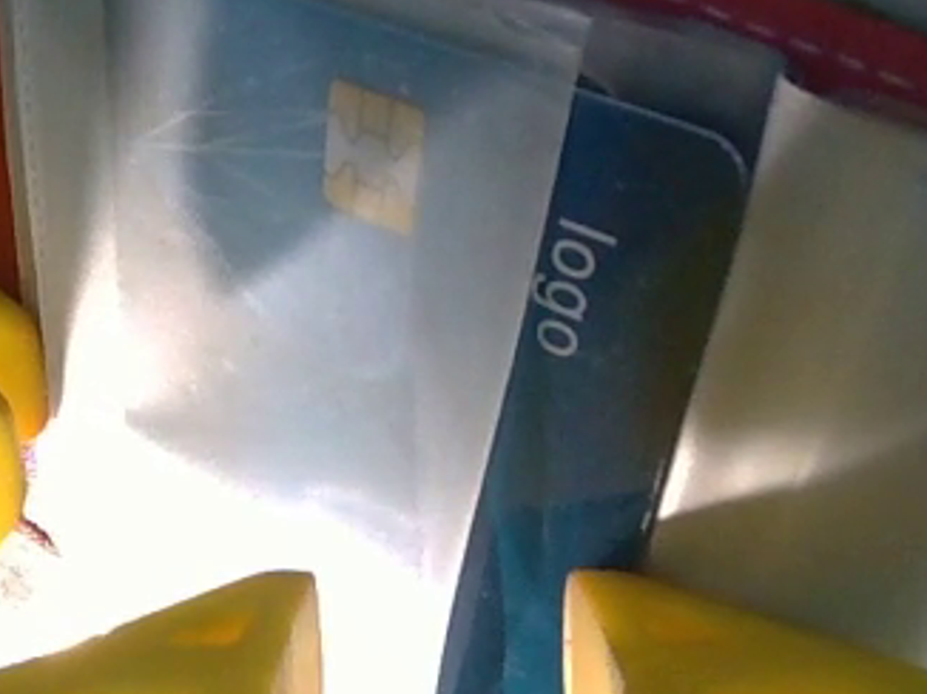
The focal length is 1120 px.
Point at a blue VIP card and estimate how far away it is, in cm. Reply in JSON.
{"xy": [646, 200], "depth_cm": 7.5}
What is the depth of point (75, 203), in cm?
11.2
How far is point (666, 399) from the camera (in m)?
0.081
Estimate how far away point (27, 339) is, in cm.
12.6
